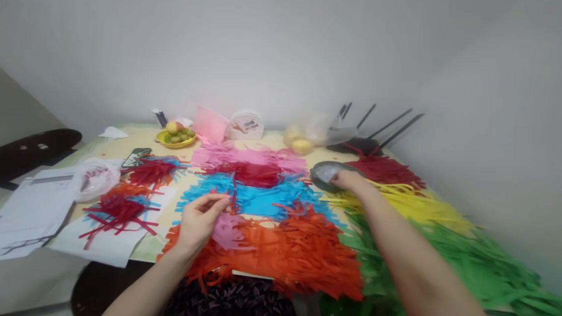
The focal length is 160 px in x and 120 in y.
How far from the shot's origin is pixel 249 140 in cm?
78.5

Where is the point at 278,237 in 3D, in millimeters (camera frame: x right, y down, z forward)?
(-7, 271, 407)

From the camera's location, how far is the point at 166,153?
0.599 meters

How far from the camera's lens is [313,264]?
373mm

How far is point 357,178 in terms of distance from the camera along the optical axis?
0.501 m

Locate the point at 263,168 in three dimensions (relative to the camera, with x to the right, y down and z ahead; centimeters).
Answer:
(-6.8, 5.5, 61.2)

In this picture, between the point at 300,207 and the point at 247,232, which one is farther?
the point at 300,207

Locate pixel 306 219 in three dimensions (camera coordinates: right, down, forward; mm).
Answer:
(66, 226, 465)

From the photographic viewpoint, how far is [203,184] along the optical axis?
1.555 ft

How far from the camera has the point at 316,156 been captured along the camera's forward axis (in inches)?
32.38

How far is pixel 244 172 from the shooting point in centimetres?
58.1

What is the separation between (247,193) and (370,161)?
586 millimetres

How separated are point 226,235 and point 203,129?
0.646m

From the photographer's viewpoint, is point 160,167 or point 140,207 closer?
point 140,207

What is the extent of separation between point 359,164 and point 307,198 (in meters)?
0.365

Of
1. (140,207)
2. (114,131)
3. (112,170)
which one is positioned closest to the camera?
(140,207)

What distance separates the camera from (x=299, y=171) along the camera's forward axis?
0.658m

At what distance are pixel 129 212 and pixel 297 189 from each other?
0.489 m

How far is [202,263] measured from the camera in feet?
0.972

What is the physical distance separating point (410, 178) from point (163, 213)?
894 millimetres

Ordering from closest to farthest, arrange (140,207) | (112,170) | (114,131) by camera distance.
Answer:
(140,207)
(112,170)
(114,131)

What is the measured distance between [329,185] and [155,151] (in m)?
0.723
